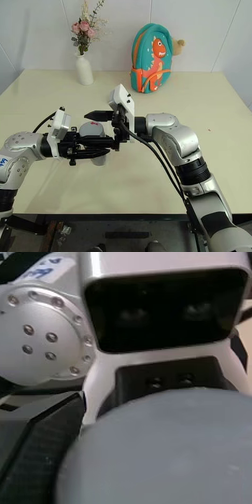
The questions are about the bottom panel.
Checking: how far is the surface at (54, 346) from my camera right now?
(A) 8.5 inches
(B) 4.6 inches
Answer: A
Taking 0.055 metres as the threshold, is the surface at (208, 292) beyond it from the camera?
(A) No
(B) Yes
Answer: B
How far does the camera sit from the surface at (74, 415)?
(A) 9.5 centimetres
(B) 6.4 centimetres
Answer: A
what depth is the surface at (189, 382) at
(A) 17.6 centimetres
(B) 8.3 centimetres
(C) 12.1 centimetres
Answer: C
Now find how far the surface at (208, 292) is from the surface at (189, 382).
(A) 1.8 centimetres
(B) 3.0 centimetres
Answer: B
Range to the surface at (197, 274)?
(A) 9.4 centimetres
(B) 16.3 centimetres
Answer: A
